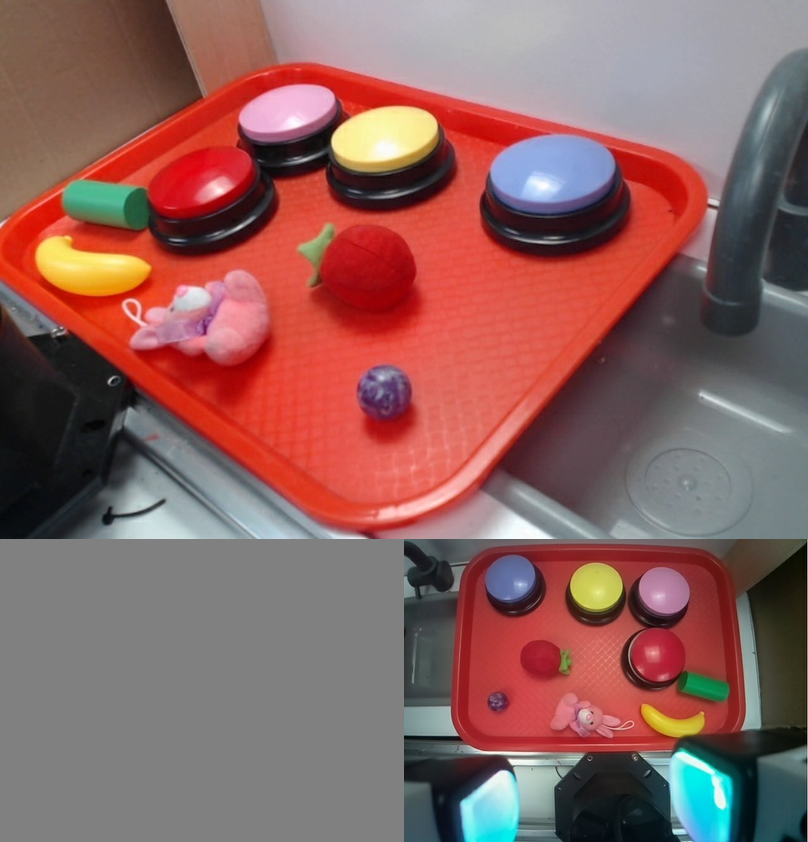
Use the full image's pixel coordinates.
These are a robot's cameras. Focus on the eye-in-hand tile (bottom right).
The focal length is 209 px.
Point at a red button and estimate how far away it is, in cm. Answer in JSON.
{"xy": [656, 655], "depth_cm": 25.4}
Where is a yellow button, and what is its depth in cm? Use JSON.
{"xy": [596, 588], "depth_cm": 26.6}
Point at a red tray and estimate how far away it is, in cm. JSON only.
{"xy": [473, 722], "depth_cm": 27.7}
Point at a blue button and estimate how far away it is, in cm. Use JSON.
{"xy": [511, 580], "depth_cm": 26.6}
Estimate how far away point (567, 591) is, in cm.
28.7
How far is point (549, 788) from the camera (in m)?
0.277
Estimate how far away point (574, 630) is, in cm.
29.2
